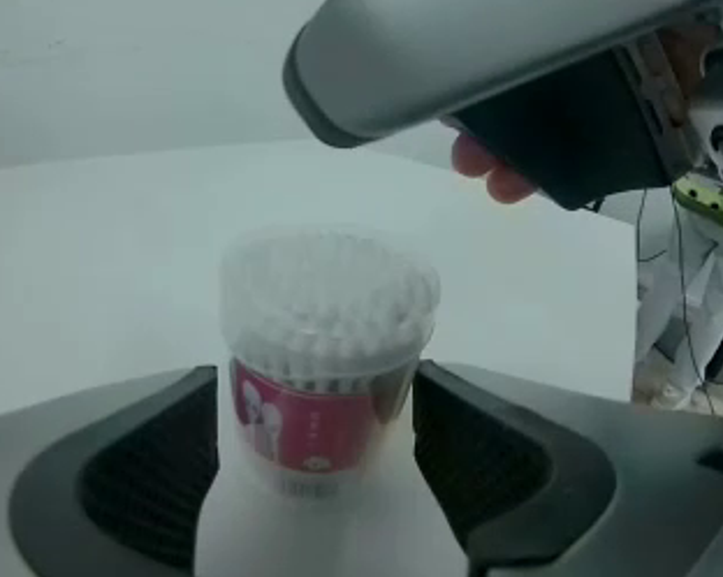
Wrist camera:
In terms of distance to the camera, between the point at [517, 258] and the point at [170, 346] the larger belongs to the point at [517, 258].
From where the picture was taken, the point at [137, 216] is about 277 mm away.
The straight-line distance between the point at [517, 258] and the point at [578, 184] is 234 mm.
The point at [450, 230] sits 354 mm from the camera.
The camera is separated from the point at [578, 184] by 100 mm.
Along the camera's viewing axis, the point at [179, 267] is 230 mm out.
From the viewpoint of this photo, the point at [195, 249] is 253 mm away.
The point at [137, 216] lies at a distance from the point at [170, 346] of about 175 mm.
